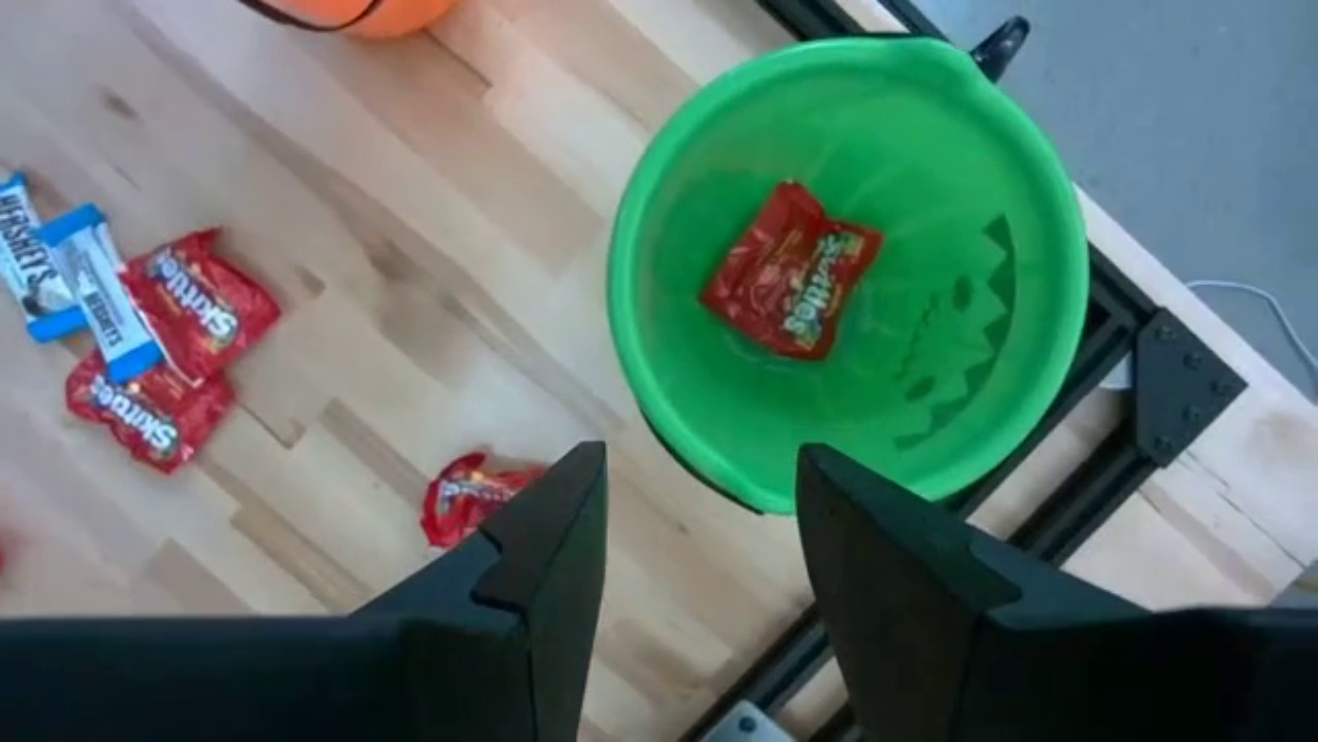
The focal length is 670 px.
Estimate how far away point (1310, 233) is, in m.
1.158
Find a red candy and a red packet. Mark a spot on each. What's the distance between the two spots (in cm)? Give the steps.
Red candy: pixel (779, 287), depth: about 34.9 cm
Red packet: pixel (209, 308), depth: about 36.1 cm
Offset in the image plane: about 30.7 cm
Depth offset = 36.1 - 34.9 = 1.2 cm
Straight-line distance = sqrt(offset in the image plane^2 + depth offset^2) = sqrt(30.7^2 + 1.2^2) = 30.7 cm
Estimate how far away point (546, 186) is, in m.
0.368
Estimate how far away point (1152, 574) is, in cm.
37.1
